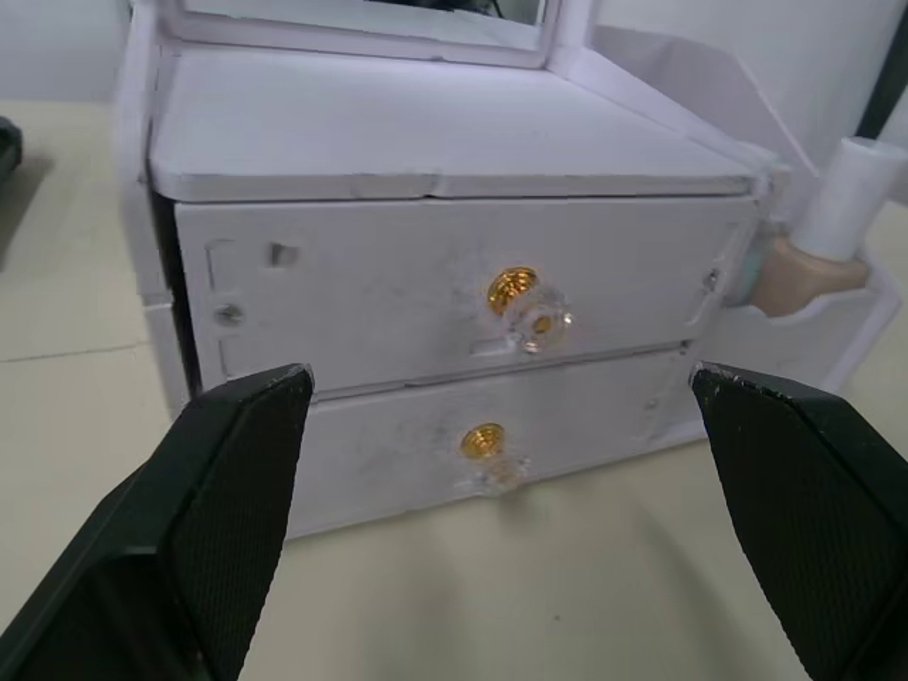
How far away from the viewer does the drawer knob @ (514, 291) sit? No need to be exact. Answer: 14 cm
